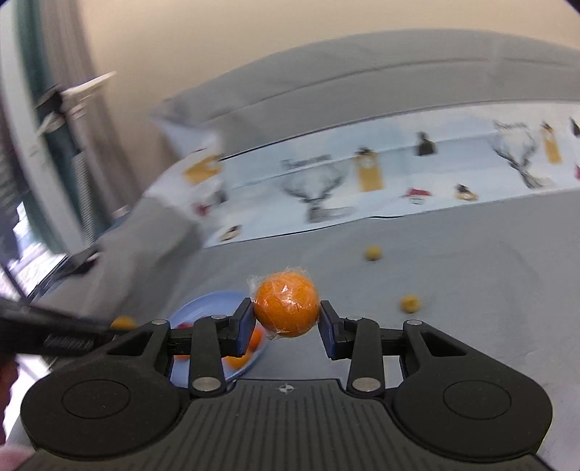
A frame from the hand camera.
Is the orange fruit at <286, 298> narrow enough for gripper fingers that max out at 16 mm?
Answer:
No
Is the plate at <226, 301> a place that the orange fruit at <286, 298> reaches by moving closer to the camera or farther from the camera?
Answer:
farther
